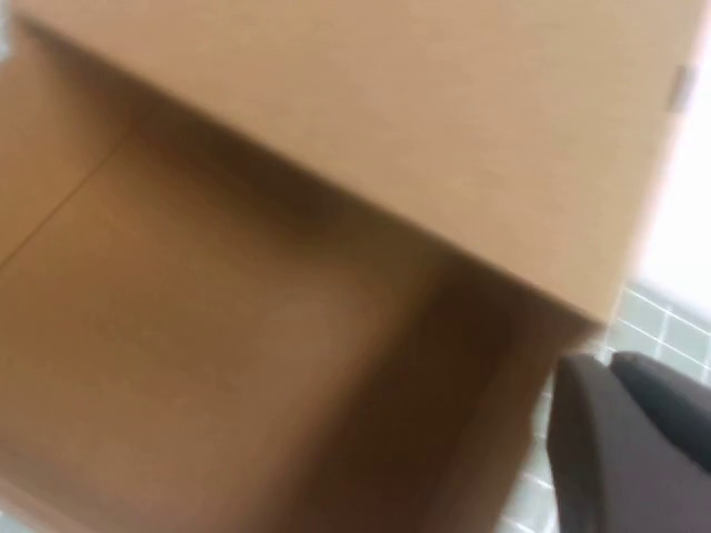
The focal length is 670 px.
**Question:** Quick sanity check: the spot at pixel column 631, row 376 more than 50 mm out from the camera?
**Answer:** yes

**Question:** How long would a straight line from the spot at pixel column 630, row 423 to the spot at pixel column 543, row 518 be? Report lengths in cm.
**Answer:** 48.3 cm

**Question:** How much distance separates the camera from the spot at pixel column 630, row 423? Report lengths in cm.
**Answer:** 8.5 cm

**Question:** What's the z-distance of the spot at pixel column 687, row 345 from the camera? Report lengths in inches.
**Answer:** 26.1 in

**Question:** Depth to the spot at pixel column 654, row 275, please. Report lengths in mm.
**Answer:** 694 mm

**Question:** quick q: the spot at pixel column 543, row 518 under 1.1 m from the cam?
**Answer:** yes

